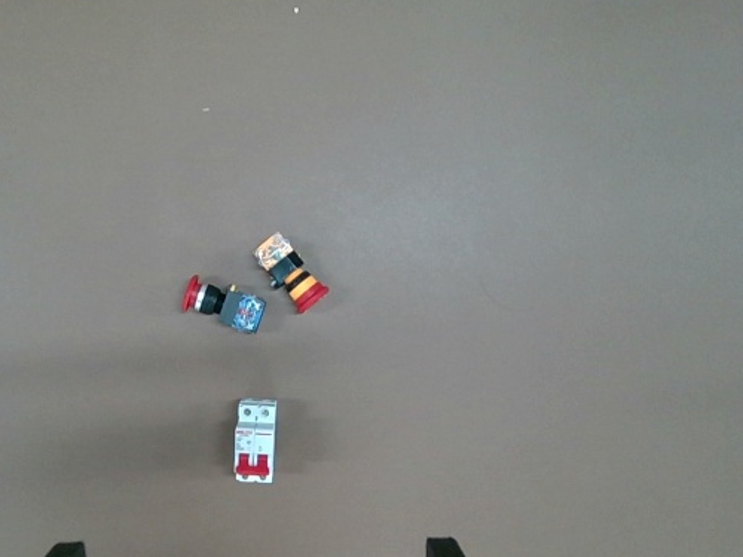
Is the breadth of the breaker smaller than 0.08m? yes
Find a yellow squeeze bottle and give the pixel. not found
